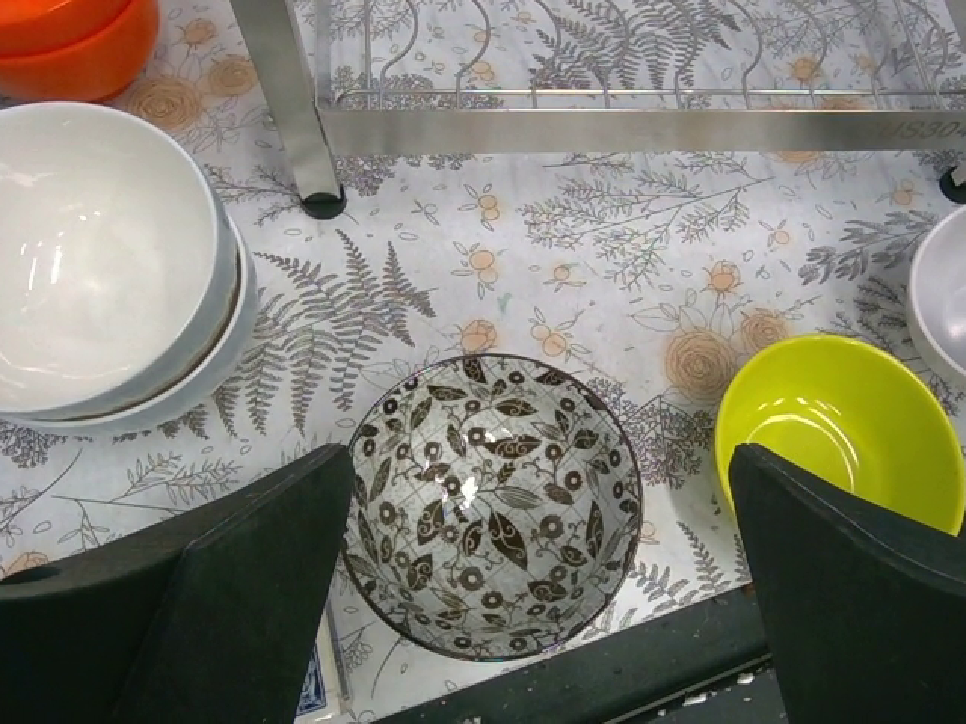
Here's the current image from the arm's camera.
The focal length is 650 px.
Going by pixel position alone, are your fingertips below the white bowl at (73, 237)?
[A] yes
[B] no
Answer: A
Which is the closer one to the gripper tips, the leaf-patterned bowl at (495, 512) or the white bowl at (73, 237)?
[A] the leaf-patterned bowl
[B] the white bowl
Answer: A
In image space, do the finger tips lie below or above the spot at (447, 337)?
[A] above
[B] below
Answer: B
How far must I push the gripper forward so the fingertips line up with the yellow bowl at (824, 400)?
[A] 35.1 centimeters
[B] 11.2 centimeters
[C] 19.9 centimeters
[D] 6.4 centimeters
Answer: B
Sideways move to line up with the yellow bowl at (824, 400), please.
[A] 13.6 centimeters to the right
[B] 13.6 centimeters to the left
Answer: A
